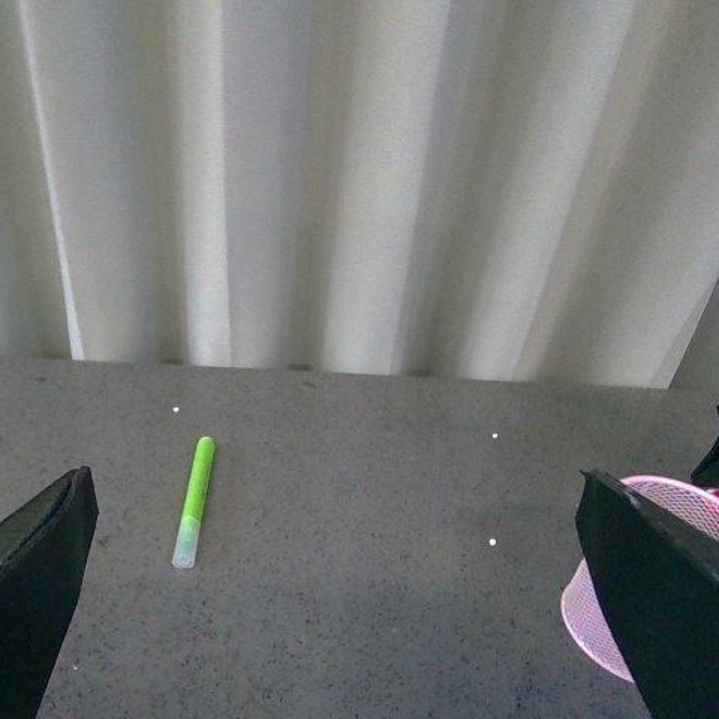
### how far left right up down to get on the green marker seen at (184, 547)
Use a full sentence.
Pointing the fingers straight at the green marker seen at (184, 547) calls for a shift of 7.5 cm to the left and 26.1 cm down.

